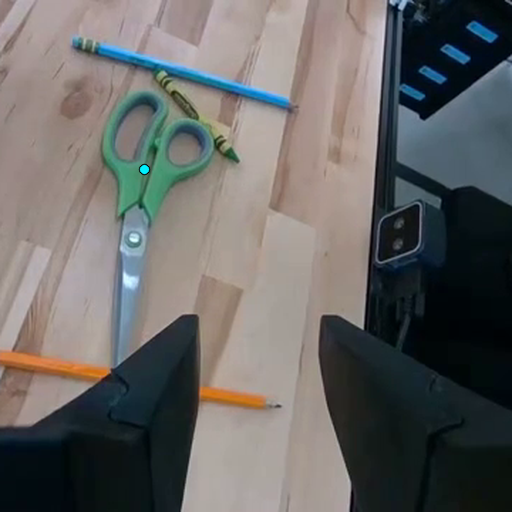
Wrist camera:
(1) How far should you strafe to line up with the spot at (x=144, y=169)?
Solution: Left 6.5 cm.
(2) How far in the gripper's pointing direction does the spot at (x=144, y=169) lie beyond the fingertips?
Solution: 21.8 cm.
